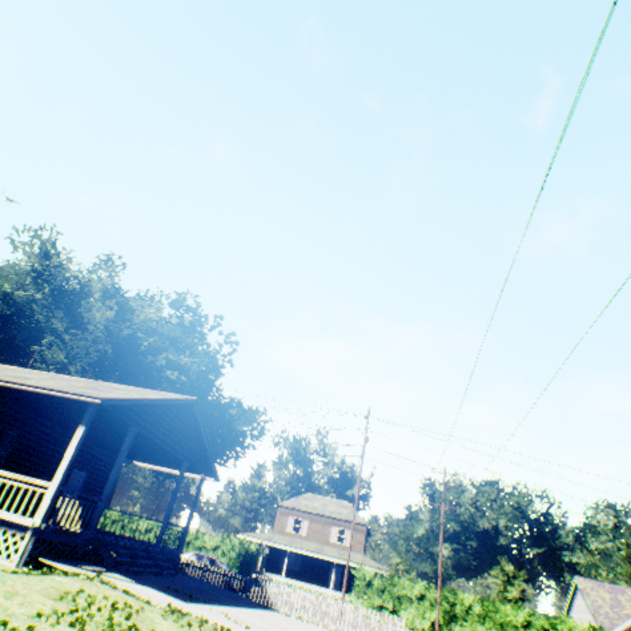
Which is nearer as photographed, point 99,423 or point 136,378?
point 99,423

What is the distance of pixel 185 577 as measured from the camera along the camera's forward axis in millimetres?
17196

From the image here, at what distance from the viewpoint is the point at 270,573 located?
45654 millimetres

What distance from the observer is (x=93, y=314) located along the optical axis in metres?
58.5

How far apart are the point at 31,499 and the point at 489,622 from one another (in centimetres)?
3260

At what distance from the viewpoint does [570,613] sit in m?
46.2

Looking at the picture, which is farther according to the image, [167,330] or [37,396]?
[167,330]

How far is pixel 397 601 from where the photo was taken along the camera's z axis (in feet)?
110

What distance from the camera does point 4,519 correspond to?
35.9 ft

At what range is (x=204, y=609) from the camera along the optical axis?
471 inches

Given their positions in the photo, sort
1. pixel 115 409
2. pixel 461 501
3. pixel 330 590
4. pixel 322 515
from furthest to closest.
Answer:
pixel 461 501 > pixel 322 515 > pixel 330 590 > pixel 115 409

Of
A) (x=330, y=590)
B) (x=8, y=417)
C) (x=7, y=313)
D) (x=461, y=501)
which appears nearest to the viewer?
(x=8, y=417)

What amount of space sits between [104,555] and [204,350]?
52200 millimetres

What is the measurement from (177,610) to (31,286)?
6423 centimetres

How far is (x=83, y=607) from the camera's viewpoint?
652 cm

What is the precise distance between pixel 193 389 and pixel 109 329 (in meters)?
14.4

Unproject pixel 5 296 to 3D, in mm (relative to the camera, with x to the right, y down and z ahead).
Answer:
(-42414, -2393, 55848)

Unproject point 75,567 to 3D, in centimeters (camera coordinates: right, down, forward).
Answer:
(-649, 684, 1098)

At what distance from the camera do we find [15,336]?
2318 inches

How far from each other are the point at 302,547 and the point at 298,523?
6.21m

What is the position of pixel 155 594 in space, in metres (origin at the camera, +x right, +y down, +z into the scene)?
(-4.47, 7.78, 11.43)

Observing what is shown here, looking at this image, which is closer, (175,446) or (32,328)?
(175,446)

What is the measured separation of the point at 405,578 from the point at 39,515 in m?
69.7
